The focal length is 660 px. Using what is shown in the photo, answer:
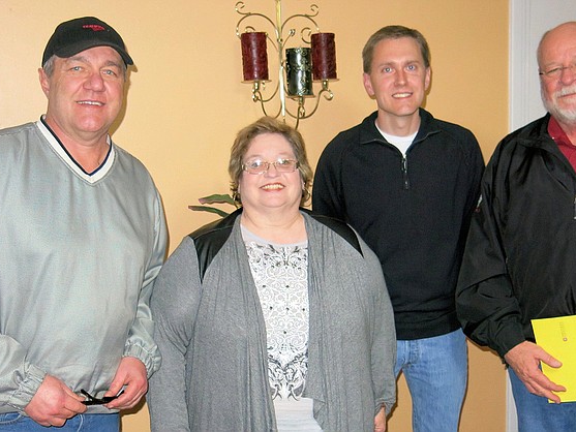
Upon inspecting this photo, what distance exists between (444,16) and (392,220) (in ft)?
3.92

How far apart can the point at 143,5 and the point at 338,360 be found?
1492mm

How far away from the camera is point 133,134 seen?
247cm

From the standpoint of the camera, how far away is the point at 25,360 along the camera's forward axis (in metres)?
1.59

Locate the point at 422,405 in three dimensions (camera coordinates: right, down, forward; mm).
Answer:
(462, 652, 2242)

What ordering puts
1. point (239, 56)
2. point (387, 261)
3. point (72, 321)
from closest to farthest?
point (72, 321) → point (387, 261) → point (239, 56)

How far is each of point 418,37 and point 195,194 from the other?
3.37ft

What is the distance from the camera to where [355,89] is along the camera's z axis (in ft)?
9.06

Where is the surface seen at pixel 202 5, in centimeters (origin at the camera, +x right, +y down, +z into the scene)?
(-32, -79, 250)

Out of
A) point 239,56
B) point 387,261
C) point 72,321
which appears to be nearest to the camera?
point 72,321

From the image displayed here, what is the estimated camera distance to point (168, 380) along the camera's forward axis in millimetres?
1768

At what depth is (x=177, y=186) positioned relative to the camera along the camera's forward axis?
8.40 feet

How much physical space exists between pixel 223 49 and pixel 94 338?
1304 millimetres

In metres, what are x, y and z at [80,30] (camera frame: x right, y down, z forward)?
(-0.53, -0.47, 1.72)

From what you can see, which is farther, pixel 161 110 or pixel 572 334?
pixel 161 110

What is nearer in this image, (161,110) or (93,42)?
(93,42)

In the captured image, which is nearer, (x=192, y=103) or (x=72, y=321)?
(x=72, y=321)

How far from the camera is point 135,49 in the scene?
7.98ft

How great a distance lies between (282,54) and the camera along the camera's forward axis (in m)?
2.62

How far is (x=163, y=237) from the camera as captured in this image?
6.31 feet

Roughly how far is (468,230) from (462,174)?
0.69ft

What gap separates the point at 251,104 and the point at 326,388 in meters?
1.30

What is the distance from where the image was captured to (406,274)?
2.16m
